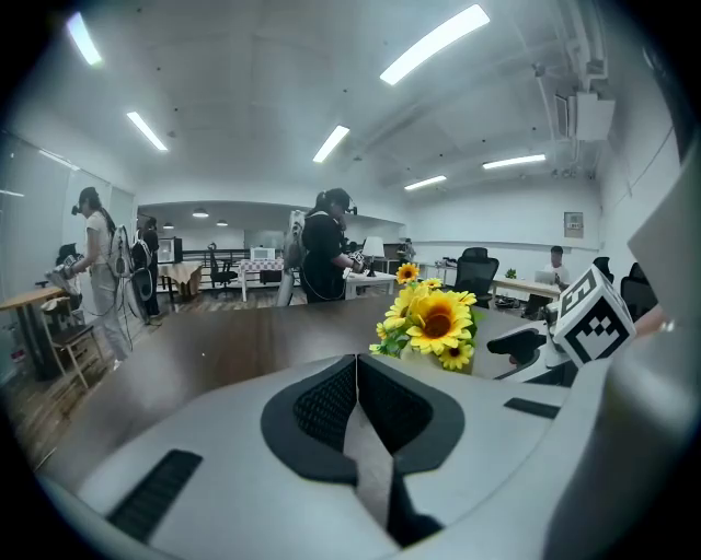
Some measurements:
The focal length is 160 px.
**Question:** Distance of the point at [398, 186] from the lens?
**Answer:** 15.3 ft.

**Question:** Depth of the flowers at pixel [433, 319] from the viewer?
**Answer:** 0.7 ft.

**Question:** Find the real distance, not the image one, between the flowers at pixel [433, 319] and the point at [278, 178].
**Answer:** 14.1 ft.

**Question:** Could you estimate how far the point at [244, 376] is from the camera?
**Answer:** 0.8 ft.

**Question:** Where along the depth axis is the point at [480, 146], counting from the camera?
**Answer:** 7.5 ft.

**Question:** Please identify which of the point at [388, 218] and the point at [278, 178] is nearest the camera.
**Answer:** The point at [278, 178].

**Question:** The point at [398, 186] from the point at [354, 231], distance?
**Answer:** 6.9 ft.

